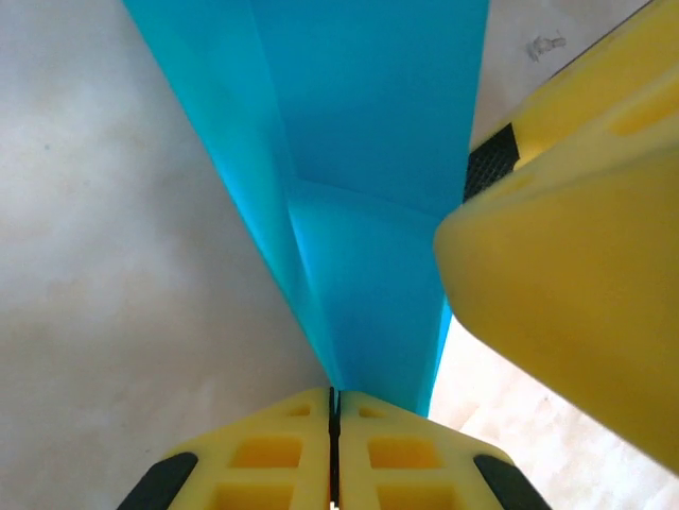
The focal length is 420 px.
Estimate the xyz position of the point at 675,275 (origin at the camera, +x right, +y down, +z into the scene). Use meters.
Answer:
(0.025, 0.001, 0.030)

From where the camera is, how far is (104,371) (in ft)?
0.28

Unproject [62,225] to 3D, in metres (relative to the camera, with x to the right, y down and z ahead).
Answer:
(-0.053, -0.006, 0.081)

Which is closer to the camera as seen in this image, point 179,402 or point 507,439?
point 179,402

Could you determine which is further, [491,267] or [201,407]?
[201,407]

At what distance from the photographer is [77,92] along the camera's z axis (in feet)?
0.26

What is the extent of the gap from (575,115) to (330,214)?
0.181ft

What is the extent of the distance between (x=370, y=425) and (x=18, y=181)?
0.08 meters

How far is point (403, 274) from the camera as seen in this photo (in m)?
0.10

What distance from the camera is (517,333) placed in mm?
49

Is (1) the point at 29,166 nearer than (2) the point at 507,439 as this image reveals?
Yes

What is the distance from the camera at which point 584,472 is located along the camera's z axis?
0.14m

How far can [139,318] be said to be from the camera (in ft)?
0.28

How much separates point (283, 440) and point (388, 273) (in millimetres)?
43

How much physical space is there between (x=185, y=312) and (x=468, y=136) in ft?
0.26

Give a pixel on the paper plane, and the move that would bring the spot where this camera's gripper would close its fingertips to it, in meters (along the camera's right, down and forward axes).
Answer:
(366,159), offset (0.007, -0.057, 0.003)

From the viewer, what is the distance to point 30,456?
0.08 metres

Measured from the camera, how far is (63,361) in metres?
0.08
